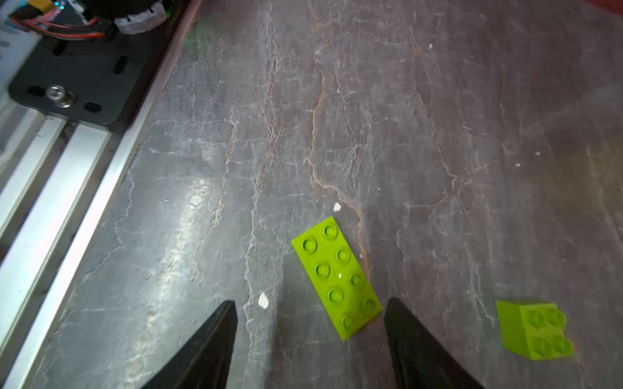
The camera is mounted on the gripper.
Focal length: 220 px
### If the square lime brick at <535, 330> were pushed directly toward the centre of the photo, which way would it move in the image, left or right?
Left

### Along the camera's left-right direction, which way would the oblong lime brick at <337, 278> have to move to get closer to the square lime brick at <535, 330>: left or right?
Right

